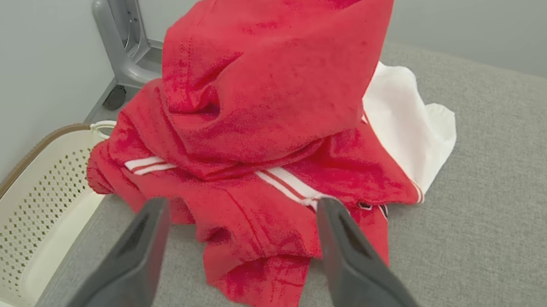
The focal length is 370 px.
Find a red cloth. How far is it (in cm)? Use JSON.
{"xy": [243, 139], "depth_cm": 21.9}
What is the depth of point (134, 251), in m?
0.08
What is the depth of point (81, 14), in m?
0.67
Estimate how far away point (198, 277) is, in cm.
25.6
